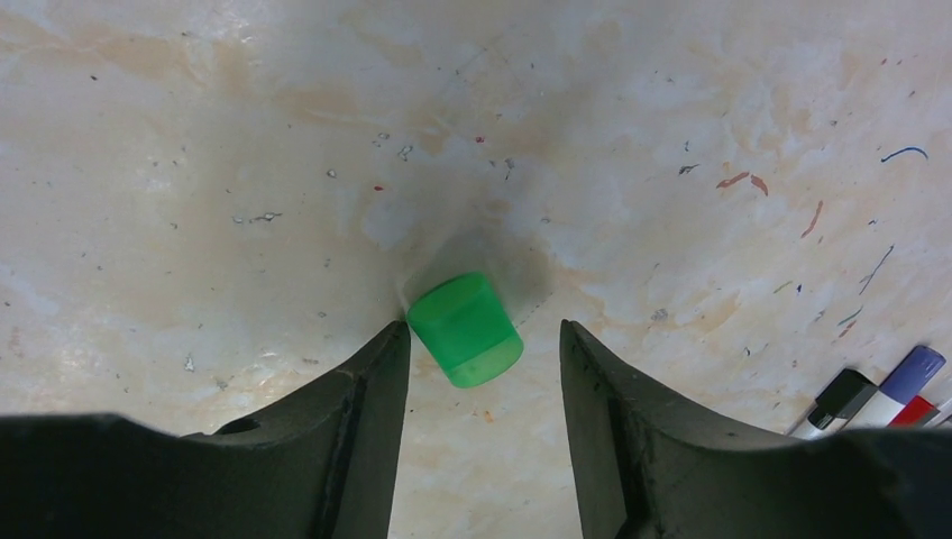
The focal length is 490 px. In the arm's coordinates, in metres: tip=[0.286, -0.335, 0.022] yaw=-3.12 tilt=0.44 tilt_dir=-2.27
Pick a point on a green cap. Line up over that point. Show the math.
Green cap: pixel (457, 319)
Spot straight below the gripper: (484, 332)
Gap right in the image ≈ -0.008 m
Gap up in the image ≈ 0.007 m
Image right, in the arm's axes = (cos(yaw), sin(yaw)) = (cos(-3.12), sin(-3.12)) = (-1.000, -0.022)
Image up, in the arm's axes = (-sin(yaw), cos(yaw)) = (0.022, -1.000)
Move = gap right · image right + gap up · image up = -0.008 · (-1.000, -0.022) + 0.007 · (0.022, -1.000) = (0.008, -0.007) m
Goal = tip + move = (0.286, -0.335) + (0.008, -0.007) = (0.294, -0.342) m
Length of the move = √(0.008² + (-0.007)²) = 0.011 m
Already lined up (within 0.02 m)? 0.011 < 0.02, so yes
